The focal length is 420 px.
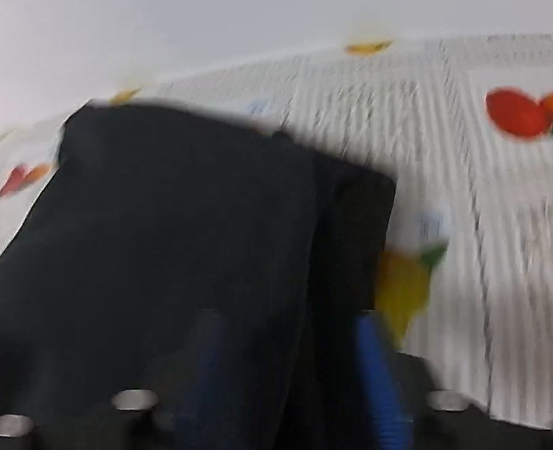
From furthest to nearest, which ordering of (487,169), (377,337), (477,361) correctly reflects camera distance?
(487,169) > (477,361) > (377,337)

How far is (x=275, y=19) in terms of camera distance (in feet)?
1.06

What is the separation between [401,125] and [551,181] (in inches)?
3.96

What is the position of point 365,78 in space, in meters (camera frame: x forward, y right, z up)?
(0.291, 0.065, 0.108)

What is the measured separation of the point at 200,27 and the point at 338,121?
0.17 m

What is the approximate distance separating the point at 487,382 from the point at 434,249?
0.236 feet

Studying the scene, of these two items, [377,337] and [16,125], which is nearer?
[377,337]

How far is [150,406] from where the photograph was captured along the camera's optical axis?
0.07m

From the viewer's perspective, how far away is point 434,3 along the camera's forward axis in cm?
28.2

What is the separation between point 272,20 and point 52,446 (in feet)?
1.12

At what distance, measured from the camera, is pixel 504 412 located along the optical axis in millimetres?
143

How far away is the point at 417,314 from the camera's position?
0.18 m

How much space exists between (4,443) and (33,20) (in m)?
0.43

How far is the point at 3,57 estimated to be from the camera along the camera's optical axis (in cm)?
38.9

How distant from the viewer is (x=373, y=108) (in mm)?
269

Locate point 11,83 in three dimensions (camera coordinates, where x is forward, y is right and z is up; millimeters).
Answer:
(423, -330, 171)

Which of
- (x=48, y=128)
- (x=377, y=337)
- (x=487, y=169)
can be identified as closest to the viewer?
(x=377, y=337)

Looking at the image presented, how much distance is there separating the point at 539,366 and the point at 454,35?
25.9cm

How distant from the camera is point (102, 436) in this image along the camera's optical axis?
0.206ft

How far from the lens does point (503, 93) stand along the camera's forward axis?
24.0cm

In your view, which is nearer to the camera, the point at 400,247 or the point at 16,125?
the point at 400,247

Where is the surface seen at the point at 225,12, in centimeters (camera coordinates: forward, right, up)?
(32.5, -4.5, 18.1)

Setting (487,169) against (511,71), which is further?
(511,71)
